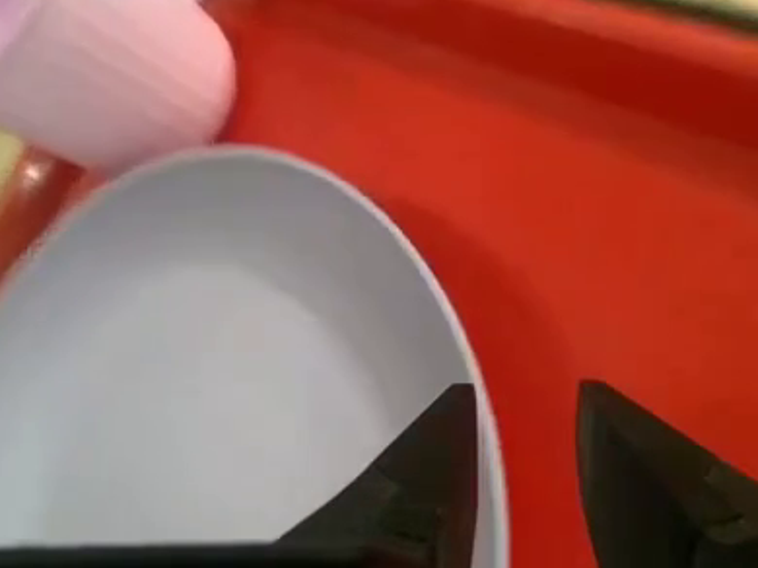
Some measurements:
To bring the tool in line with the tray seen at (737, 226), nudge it right.
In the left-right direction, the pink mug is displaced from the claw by 144 mm to the left.
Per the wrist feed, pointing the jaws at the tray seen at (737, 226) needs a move up.
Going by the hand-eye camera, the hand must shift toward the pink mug up.
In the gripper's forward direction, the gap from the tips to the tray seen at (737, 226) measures 78 mm.
